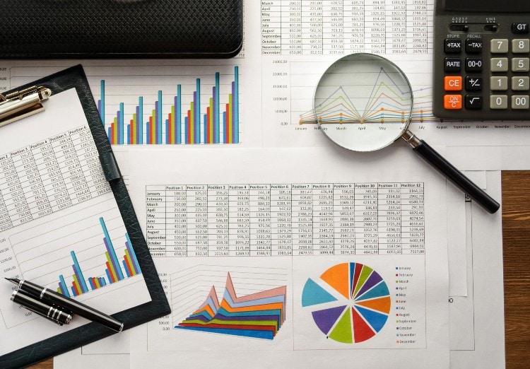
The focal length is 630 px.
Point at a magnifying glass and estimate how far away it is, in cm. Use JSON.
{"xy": [377, 114], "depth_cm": 58.9}
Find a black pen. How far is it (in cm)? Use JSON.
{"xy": [68, 303], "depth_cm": 58.0}
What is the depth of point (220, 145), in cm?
59.9
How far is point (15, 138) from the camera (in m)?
0.59
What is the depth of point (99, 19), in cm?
56.8
